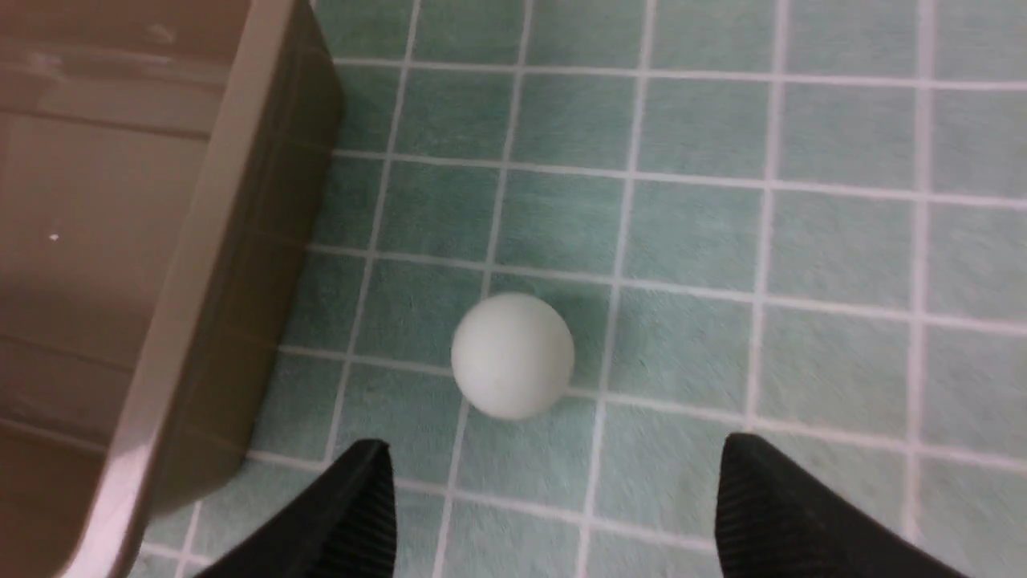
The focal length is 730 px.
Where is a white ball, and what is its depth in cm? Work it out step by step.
Pixel: (511, 339)
Edges: (512, 293), (512, 419)
Apparent size = 419 - 293 = 126 px
True size: about 4.0 cm
Distance = focal length * true size / apparent size = 730 * 4.0 / 126 = 23.2 cm
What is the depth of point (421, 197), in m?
0.285
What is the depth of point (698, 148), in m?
0.264
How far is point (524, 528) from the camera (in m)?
0.246
